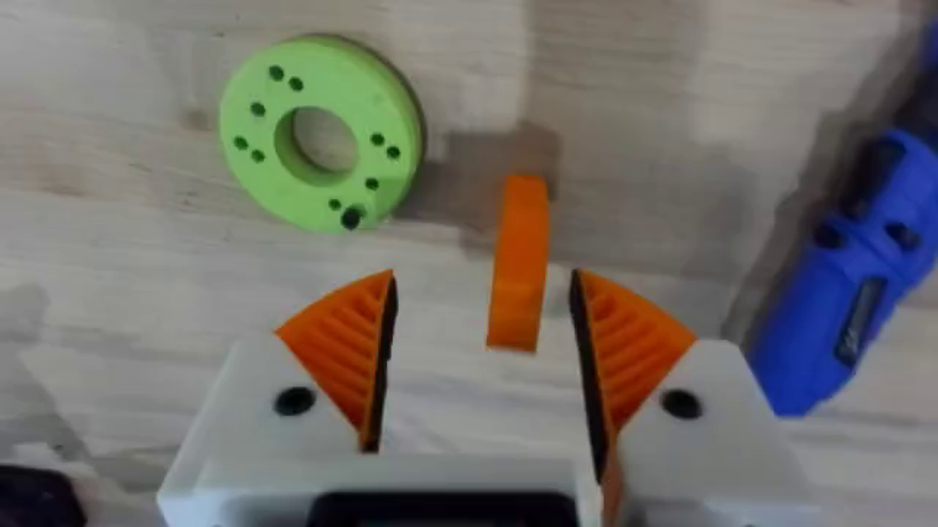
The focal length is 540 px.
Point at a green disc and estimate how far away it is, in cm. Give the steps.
Position in the image: (314, 72)
Endpoints: (242, 66), (400, 198)
Span in pixels = sqrt((400 - 242)**2 + (198 - 66)**2) = 206 px
Actual span ~ 8.5 cm
Distance from the camera = focal length * actual span / span in pixels = 540 * 8.5 / 206 = 22.3 cm
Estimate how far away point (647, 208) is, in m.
0.26
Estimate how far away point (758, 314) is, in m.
0.29
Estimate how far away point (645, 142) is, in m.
0.25
